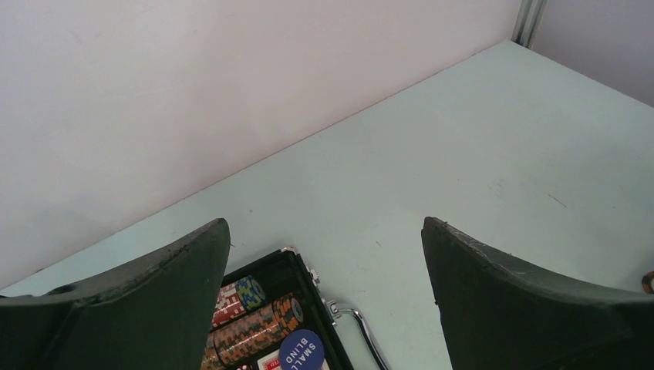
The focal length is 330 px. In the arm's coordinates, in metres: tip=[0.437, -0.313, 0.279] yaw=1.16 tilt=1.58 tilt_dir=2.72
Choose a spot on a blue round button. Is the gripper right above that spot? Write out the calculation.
Blue round button: pixel (301, 350)
Going straight down, the gripper lands at: (365, 362)
Offset right in the image ≈ -0.063 m
Offset up in the image ≈ 0.007 m
Image right, in the arm's axes = (cos(yaw), sin(yaw)) = (cos(1.16), sin(1.16)) = (0.399, 0.917)
Image up, in the arm's axes = (-sin(yaw), cos(yaw)) = (-0.917, 0.399)
Move = offset right × image right + offset up × image up = -0.063 × (0.399, 0.917) + 0.007 × (-0.917, 0.399) = (-0.032, -0.055) m
Target = tip + move = (0.437, -0.313) + (-0.032, -0.055) = (0.405, -0.368) m
Length of the move = √((-0.032)² + (-0.055)²) = 0.064 m
Lined up (within 0.02 m)? 0.064 ≥ 0.02, so no
